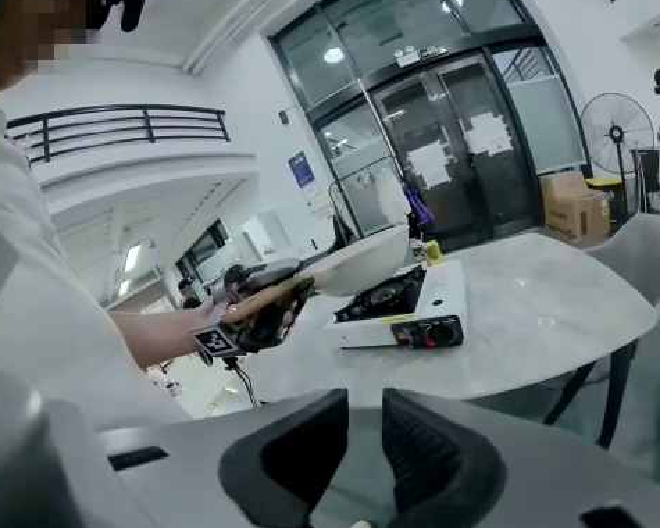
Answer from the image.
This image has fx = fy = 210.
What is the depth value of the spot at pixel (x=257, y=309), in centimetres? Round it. It's 26 centimetres away.
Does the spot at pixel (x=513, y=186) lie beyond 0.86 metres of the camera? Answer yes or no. yes
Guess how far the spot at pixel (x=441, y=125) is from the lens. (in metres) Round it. It's about 2.22 metres away.
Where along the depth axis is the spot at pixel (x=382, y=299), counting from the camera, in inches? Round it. The camera is 19 inches from the spot at pixel (x=382, y=299).
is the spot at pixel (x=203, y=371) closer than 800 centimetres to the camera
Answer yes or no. yes
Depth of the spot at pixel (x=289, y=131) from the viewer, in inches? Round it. 112 inches or so.
